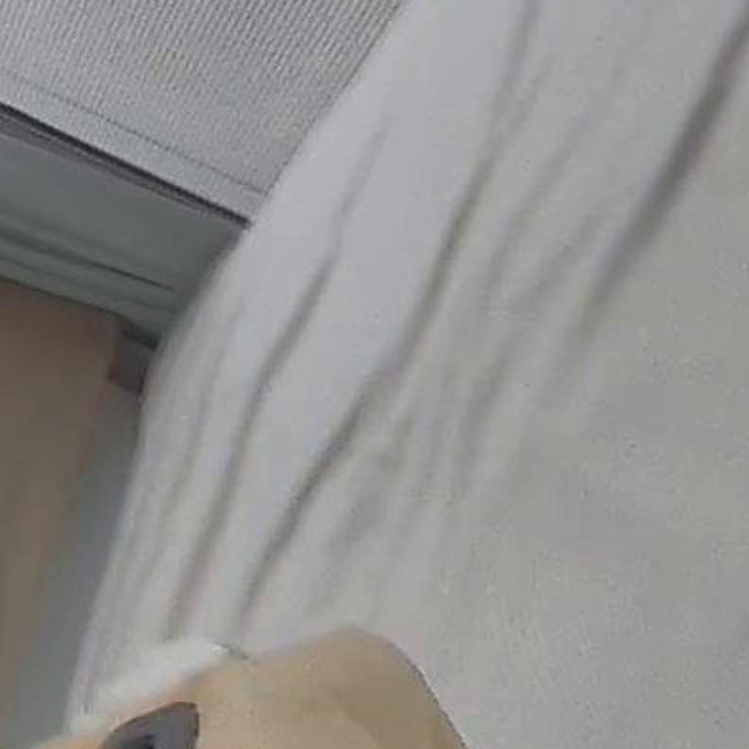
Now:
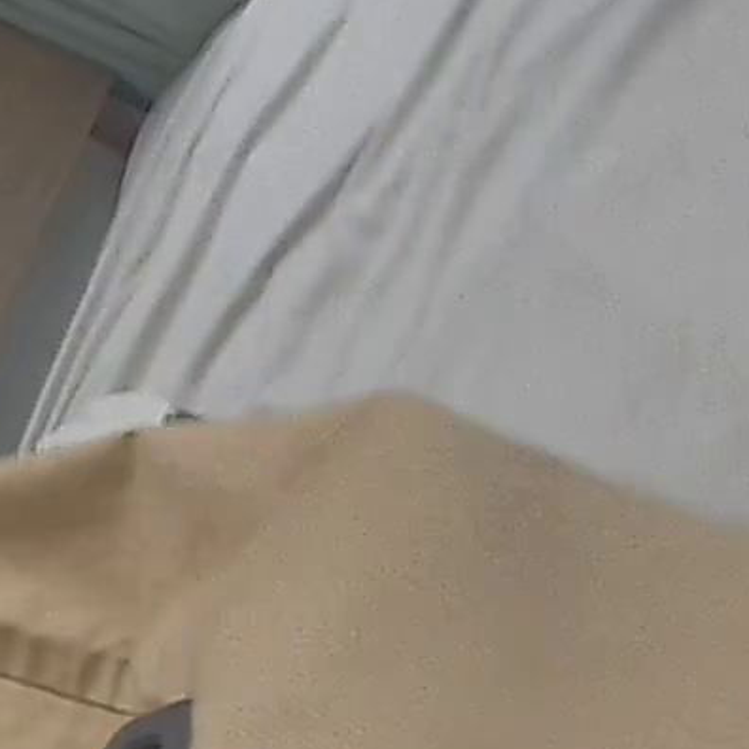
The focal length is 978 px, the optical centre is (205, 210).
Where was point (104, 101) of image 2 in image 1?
[115, 345]
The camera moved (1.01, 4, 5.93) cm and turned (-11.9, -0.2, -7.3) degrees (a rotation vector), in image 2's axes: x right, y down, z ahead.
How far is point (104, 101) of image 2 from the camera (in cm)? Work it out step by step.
Same point in image 1: (115, 345)
Lens distortion: small
With the camera's turn undone = (115, 345) rotated by (11.9, 0.2, 7.3) degrees = (116, 129)
Disparity in y = 129 - 101 = 28 px
Pixels from centre = 129 - 210 = -81 px
Depth = (focal length * move down - pixels from centre * move ahead) / disparity = (978 * 4 - (-81) * 5.93) / 28 = (3912 - (-480.33)) / 28 = 4392.33 / 28 = 156.9 cm
